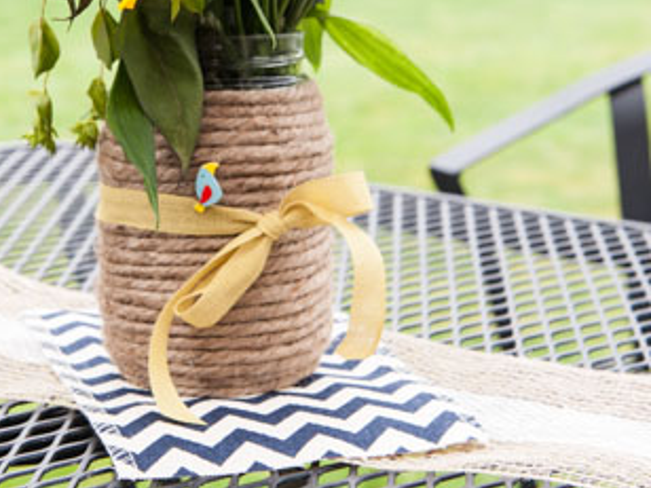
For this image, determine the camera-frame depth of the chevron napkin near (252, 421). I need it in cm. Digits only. 75.2
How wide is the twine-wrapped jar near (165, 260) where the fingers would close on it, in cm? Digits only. 9.4
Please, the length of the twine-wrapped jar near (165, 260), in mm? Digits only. 136
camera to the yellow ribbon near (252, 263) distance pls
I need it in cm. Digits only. 74.6
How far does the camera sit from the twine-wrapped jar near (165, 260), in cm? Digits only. 76.1
